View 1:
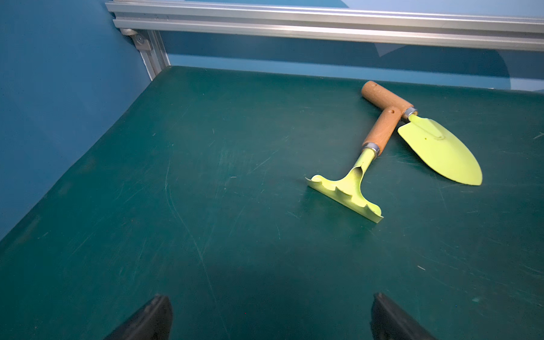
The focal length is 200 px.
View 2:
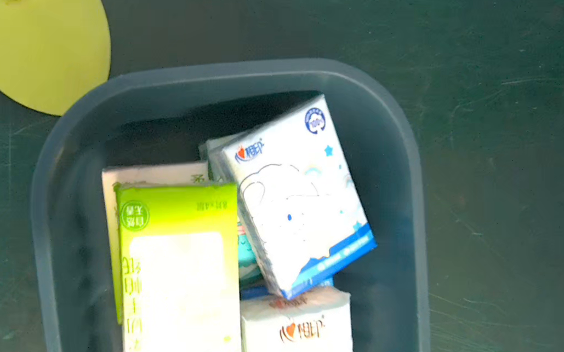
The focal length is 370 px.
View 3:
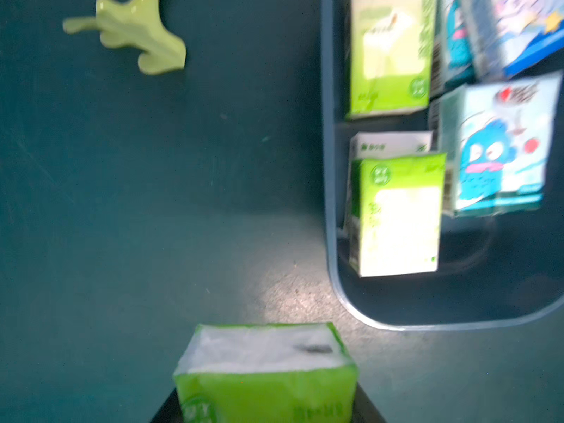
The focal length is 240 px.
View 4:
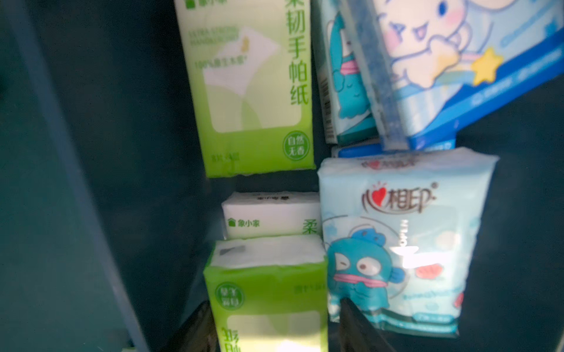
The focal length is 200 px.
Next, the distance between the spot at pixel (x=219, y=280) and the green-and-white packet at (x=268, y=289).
0.8 inches

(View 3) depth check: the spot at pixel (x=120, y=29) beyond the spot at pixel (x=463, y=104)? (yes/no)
yes

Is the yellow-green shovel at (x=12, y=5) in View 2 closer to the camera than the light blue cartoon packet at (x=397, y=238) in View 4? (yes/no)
no

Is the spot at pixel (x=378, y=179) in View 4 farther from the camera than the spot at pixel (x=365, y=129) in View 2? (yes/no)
no

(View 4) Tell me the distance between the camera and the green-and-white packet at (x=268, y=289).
3.1 inches

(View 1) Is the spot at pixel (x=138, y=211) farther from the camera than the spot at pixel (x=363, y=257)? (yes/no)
yes

